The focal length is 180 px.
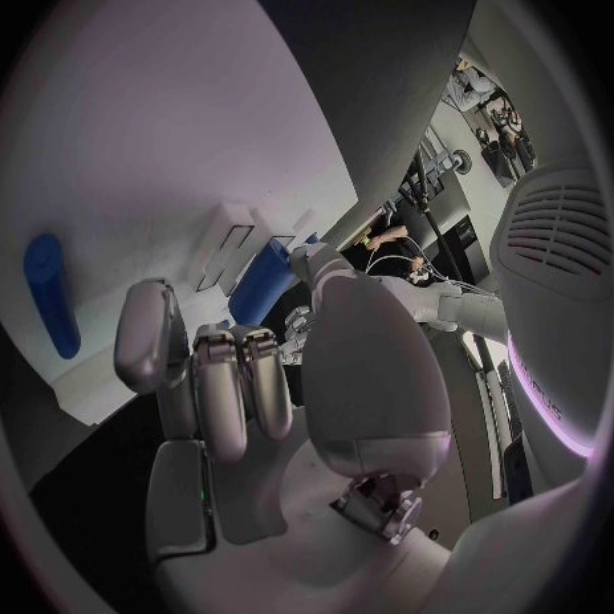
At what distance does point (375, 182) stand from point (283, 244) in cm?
25.3

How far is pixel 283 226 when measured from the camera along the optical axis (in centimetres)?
13.4

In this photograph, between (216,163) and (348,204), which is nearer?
(216,163)

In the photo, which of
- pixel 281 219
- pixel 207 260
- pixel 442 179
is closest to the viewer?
pixel 207 260

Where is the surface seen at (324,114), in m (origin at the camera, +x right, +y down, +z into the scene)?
(0.011, -0.086, 0.077)

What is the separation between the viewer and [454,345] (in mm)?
1806

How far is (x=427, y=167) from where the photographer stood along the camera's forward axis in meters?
0.978

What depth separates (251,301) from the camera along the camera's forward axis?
132 mm

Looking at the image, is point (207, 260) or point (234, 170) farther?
point (207, 260)

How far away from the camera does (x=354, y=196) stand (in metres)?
0.264

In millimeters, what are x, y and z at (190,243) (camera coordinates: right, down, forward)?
(-68, -30, 88)

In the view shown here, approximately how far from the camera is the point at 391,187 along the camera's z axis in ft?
1.447

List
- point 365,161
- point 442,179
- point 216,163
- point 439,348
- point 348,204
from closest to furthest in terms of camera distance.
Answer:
1. point 216,163
2. point 365,161
3. point 348,204
4. point 442,179
5. point 439,348

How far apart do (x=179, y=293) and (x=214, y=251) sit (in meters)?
0.055

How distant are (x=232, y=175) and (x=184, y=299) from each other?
10.2 centimetres

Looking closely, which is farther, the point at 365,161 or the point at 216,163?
the point at 365,161

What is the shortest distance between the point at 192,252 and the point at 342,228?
16.12 inches

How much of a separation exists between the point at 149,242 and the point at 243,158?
0.180ft

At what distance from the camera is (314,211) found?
190mm

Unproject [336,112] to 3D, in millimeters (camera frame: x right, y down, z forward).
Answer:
(19, -92, 81)

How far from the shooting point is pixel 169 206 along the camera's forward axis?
58mm

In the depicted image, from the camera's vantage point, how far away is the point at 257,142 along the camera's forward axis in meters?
0.067

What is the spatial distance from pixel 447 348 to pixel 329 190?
2.524 metres
